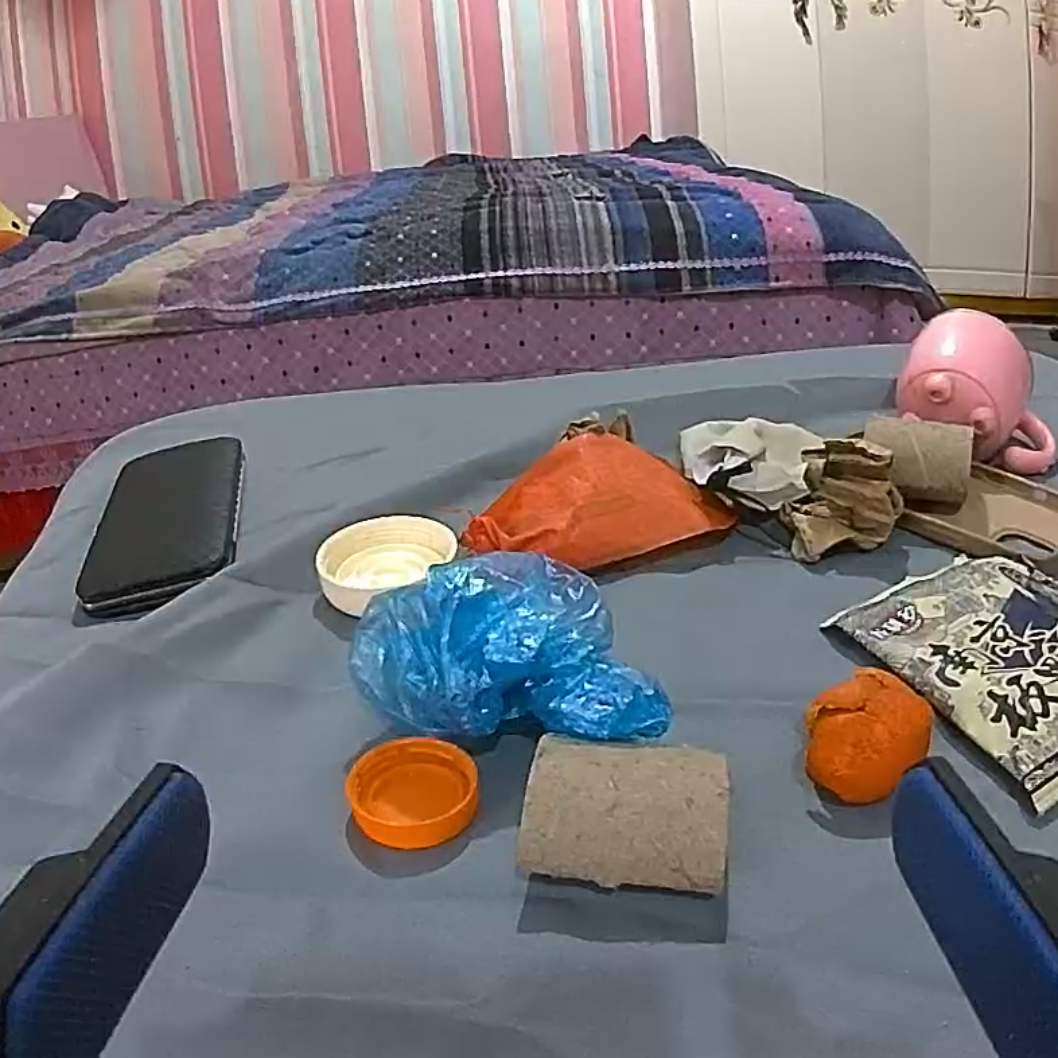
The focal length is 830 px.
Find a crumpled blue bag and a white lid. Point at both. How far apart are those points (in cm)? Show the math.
Crumpled blue bag: at (493, 646), depth ≈ 25.0 cm
White lid: at (385, 561), depth ≈ 35.3 cm
Gap across the image ≈ 5.7 cm
Depth gap = 35.3 - 25.0 = 10.3 cm
Straight-line distance = √(gap across the image² + depth gap²) = √(5.7² + 10.3²) = 11.8 cm
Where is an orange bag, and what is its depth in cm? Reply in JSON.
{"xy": [601, 505], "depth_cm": 35.3}
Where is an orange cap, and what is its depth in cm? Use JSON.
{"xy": [412, 790], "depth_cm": 24.5}
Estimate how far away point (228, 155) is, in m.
2.76
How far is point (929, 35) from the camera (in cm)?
209.3
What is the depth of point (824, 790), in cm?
23.5
